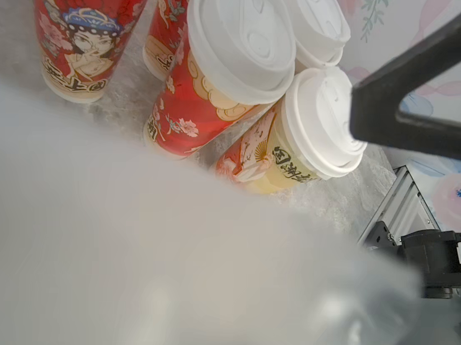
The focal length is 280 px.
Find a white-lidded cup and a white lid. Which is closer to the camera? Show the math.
White-lidded cup: at (298, 146), depth ~ 22.1 cm
White lid: at (239, 24), depth ~ 17.9 cm
Depths: 17.9 < 22.1
Closer to the camera: white lid
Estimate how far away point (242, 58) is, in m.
0.18
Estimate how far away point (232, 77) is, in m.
0.19
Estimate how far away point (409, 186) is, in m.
0.65
